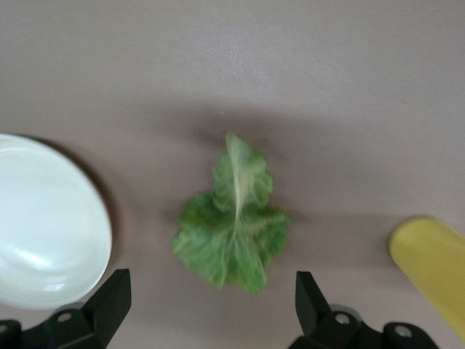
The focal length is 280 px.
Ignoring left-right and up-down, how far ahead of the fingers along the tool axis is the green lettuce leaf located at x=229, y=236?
approximately 0.122 m
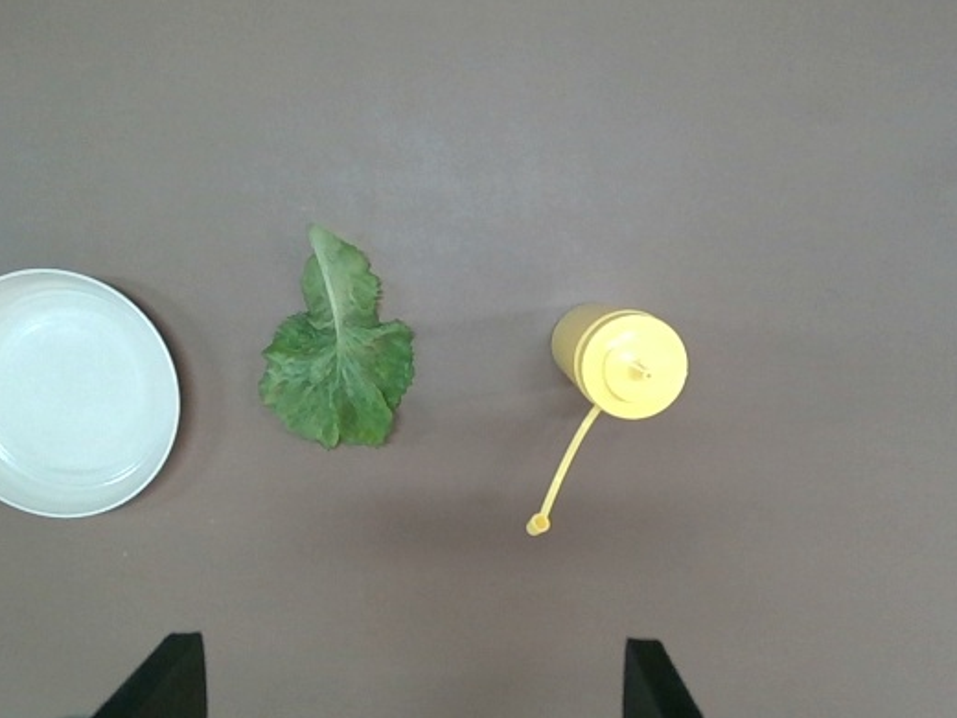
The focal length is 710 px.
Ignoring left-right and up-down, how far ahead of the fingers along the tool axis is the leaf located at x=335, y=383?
approximately 0.404 m
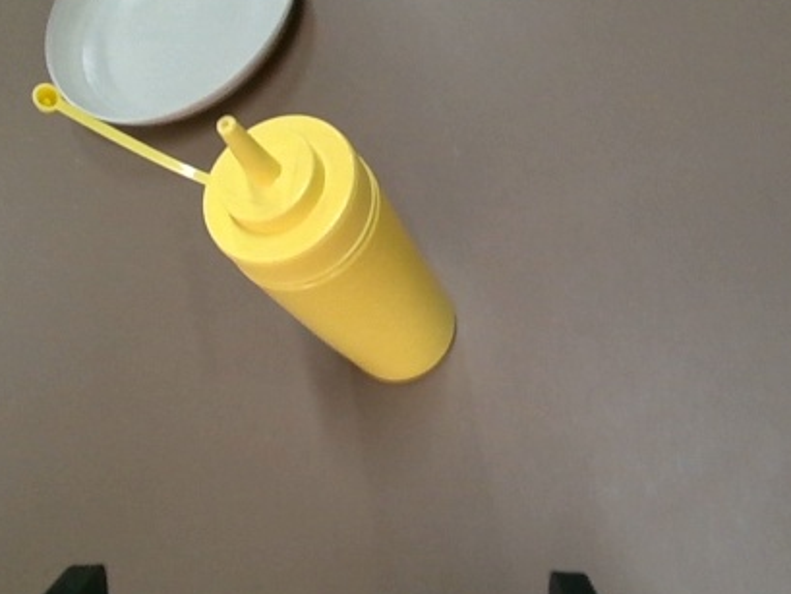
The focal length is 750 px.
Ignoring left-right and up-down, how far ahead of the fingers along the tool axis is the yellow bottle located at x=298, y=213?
approximately 0.106 m
